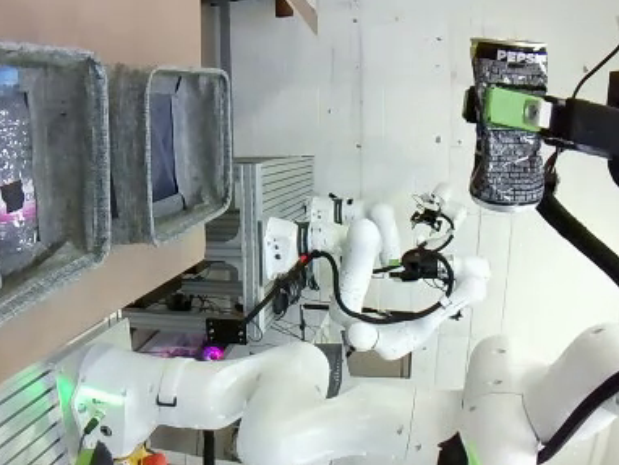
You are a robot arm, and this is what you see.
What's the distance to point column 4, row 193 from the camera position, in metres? Around 0.46 m
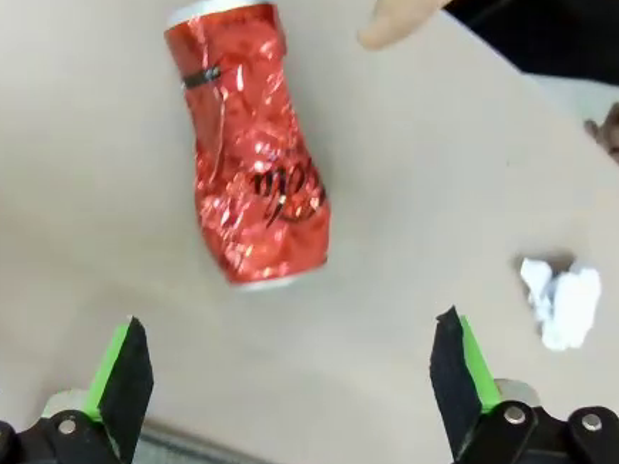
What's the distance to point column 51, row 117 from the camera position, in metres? Around 0.23 m
